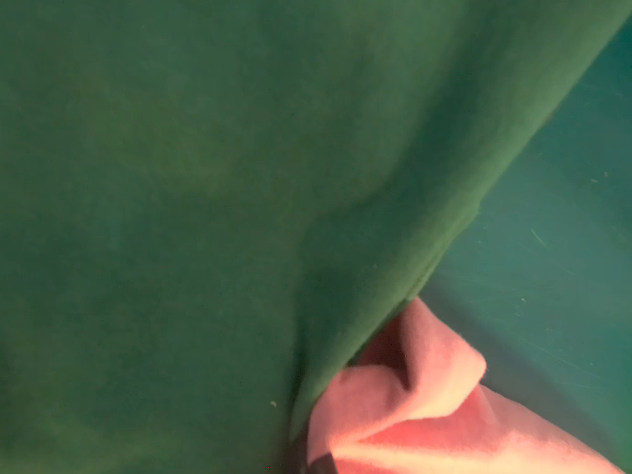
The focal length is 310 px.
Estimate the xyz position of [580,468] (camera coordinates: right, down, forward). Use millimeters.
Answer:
(166, 136, 185)

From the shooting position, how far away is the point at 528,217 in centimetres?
17.1

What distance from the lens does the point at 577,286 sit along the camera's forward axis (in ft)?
0.618

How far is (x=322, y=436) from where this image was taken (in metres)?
0.083

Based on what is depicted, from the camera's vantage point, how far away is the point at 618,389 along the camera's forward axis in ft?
0.697

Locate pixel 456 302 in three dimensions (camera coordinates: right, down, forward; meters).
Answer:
(0.075, 0.033, 0.162)

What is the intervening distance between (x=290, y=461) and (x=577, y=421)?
0.759 ft

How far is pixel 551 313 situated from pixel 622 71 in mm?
134

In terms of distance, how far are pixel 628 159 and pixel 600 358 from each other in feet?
0.394

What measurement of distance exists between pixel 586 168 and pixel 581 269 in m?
0.057

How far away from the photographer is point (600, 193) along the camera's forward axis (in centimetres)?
18.6

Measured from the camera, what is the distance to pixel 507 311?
0.173 metres

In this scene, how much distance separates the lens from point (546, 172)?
0.172 m

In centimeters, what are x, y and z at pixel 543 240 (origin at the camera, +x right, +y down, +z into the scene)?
(12.9, 0.2, 17.6)

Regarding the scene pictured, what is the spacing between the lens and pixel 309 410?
82 millimetres

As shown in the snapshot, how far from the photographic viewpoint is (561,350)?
19.0cm
